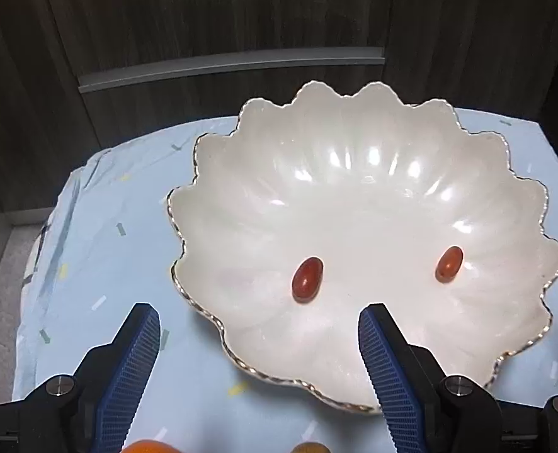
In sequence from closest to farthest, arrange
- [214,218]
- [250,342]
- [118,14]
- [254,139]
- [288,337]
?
[250,342] < [288,337] < [214,218] < [254,139] < [118,14]

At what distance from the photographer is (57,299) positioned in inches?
10.63

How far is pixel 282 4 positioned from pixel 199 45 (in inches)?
6.28

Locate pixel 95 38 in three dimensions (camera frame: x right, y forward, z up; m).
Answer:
(-0.317, 0.561, 0.327)

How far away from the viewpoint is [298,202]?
332mm

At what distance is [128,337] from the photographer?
9.2 cm

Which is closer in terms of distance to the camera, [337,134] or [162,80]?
[337,134]

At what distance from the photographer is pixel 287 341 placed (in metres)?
0.248

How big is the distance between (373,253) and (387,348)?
213mm

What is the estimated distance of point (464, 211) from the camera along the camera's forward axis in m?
0.310

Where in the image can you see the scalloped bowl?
(263, 160)

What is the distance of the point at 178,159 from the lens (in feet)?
1.232

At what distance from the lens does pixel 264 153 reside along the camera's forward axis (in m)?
0.326

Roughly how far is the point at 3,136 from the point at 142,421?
2.523ft

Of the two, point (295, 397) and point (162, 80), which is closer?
point (295, 397)

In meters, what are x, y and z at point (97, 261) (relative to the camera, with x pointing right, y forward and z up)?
(-0.150, 0.296, -0.030)

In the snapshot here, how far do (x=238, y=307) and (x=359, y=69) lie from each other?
57.4 centimetres

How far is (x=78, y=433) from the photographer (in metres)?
0.062
